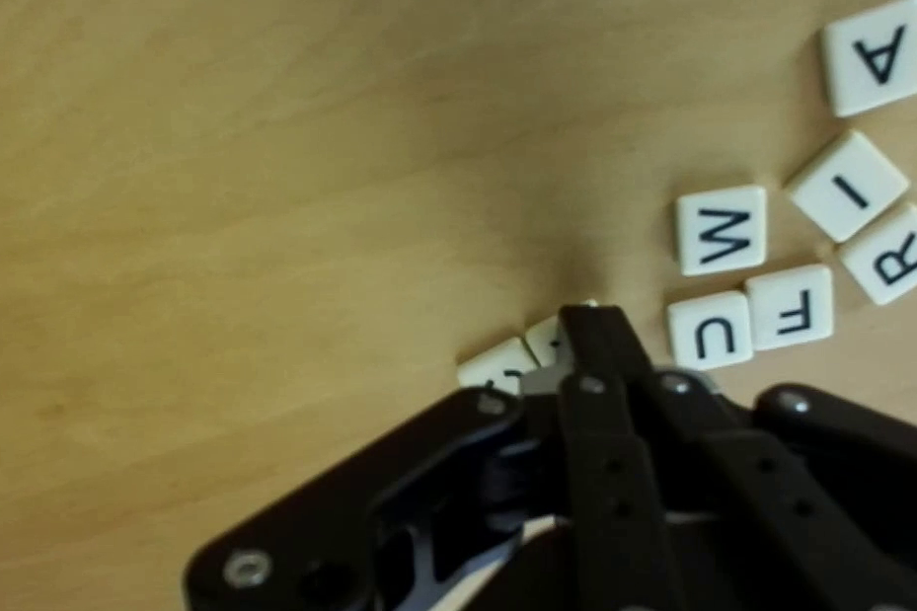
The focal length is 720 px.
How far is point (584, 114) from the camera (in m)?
0.150
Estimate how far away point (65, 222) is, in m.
0.162
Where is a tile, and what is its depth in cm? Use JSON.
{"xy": [878, 55], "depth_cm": 14.0}
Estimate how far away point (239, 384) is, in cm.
18.4
